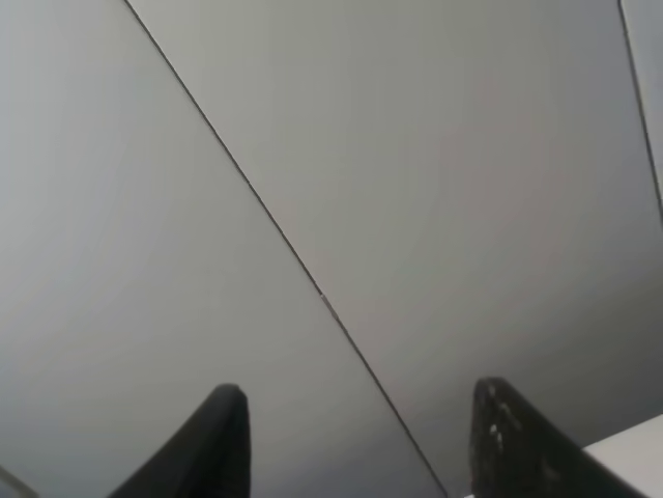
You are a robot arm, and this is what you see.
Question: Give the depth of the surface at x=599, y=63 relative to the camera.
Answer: 609mm

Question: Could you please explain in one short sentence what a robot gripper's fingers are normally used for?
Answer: They are normally used for grasping and holding objects.

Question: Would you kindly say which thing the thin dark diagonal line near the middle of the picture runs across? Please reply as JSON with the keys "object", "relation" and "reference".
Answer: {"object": "thin dark diagonal line", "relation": "on", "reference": "plain grey surface"}

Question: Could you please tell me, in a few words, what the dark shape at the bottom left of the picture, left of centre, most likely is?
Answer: A dark gripper finger

